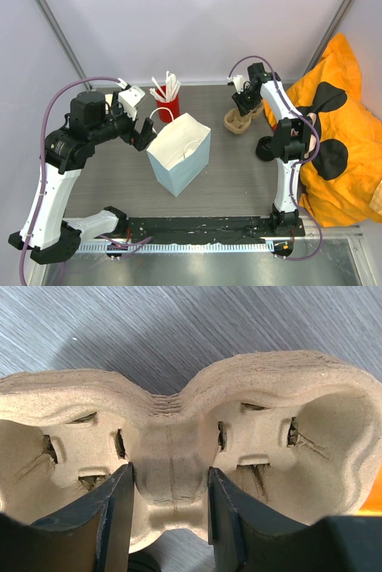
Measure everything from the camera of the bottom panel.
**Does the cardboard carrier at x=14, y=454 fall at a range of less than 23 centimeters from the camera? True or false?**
True

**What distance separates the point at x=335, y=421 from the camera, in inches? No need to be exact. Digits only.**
6

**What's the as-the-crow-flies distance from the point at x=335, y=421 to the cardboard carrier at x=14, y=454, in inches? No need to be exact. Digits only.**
7

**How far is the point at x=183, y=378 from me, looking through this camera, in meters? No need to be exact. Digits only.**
0.22

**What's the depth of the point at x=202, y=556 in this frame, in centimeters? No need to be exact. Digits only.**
30

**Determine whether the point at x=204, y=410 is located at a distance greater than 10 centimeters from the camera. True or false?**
True

